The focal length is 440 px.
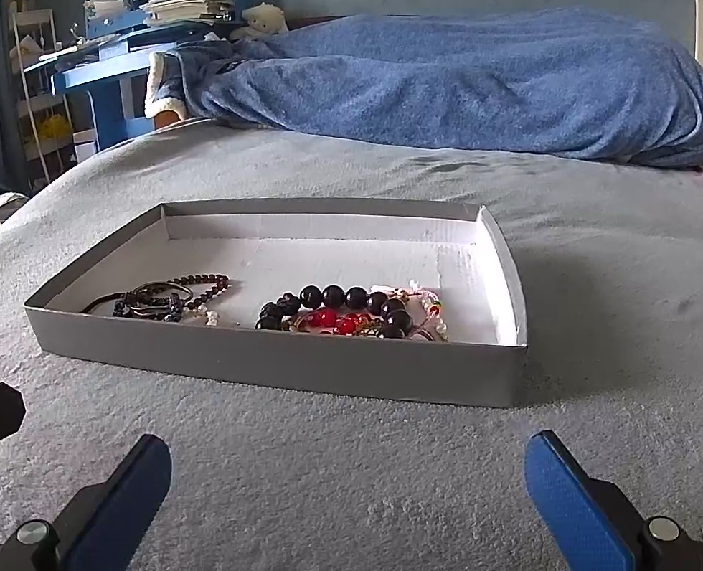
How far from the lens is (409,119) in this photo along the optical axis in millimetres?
905

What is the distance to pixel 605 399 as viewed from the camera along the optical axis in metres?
0.20

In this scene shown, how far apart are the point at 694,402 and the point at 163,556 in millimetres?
272

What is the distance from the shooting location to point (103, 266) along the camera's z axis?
31.0 centimetres

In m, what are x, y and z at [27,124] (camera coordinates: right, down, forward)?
(-1.567, -0.825, 1.630)

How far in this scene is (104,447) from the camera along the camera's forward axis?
17.6 centimetres

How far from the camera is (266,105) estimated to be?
3.180 ft

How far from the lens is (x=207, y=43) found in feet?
3.59

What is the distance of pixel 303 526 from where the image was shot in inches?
5.76

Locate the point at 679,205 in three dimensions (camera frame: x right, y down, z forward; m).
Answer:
(0.509, -0.135, 0.541)

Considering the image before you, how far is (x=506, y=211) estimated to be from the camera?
0.47 m

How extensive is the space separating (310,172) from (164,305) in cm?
37.0

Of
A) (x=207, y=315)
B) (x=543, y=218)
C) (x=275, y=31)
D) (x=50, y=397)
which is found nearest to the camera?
(x=50, y=397)

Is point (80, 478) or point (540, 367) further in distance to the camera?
point (540, 367)

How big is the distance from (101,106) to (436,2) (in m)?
1.49

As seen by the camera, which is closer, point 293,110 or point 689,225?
point 689,225

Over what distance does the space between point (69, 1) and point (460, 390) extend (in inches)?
96.42

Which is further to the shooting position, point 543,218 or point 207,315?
point 543,218

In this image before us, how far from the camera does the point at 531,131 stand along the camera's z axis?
834mm

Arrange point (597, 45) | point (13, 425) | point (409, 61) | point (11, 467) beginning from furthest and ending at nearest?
point (409, 61) > point (597, 45) > point (11, 467) > point (13, 425)

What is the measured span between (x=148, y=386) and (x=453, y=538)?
0.562ft

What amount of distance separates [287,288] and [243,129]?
32.41 inches

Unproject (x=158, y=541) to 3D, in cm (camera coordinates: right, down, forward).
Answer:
(-7.3, 9.5, 13.5)
